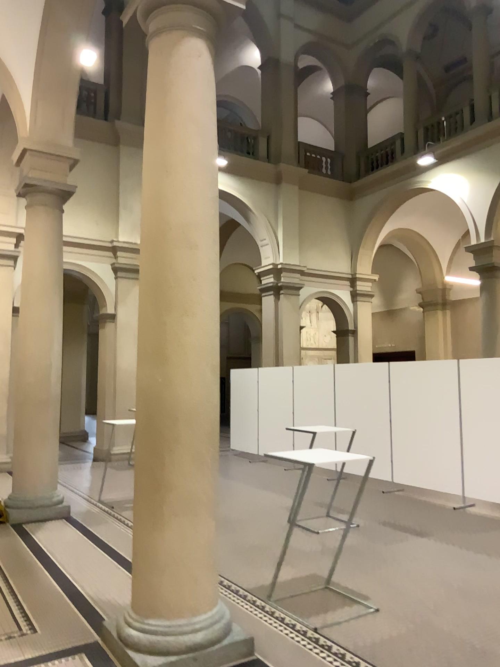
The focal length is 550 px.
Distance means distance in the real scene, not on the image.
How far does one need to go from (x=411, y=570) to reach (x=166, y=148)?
3.90 meters

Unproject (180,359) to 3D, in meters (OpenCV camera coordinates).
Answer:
(-0.42, 0.20, 3.36)

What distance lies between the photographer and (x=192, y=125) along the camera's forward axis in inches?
139

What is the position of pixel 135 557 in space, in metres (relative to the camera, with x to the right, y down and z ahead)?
(-0.69, 1.40, 3.36)

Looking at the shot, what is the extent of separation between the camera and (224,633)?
3.27m

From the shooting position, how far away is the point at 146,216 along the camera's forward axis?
11.6ft

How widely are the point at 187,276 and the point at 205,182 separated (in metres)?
0.61

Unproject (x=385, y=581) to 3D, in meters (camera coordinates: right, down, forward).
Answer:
(1.10, 2.06, 4.48)

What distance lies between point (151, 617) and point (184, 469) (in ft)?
2.96

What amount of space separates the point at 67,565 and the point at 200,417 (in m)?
2.54

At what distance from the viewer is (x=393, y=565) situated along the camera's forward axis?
482 cm

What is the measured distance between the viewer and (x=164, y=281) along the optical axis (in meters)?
3.42

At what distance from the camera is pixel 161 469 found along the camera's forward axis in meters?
3.32

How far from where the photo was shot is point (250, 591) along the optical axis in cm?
430

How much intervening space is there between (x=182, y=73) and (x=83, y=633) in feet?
12.1

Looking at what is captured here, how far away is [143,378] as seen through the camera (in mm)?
3451

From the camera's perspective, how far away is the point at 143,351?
11.4 feet
